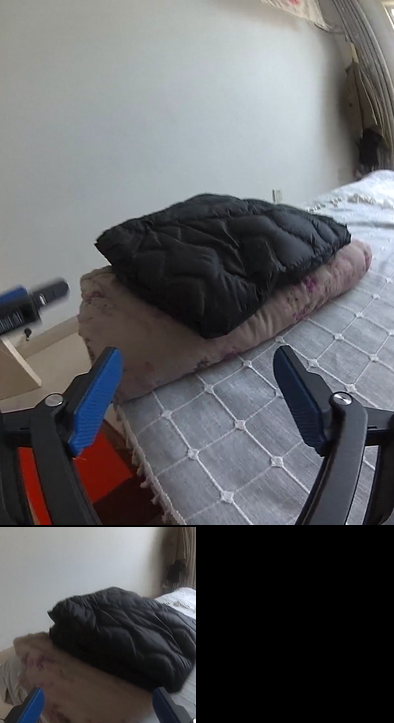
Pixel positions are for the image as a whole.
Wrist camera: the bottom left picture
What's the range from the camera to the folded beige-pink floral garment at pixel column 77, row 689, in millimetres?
about 241 millimetres

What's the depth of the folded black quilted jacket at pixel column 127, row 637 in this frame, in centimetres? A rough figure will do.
about 27 centimetres

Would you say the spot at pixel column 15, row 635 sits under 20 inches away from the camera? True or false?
false

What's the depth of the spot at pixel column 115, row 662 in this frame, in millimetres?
about 277 millimetres

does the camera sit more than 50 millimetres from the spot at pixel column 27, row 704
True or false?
true

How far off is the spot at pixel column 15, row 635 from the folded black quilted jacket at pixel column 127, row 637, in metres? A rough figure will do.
about 0.95 metres

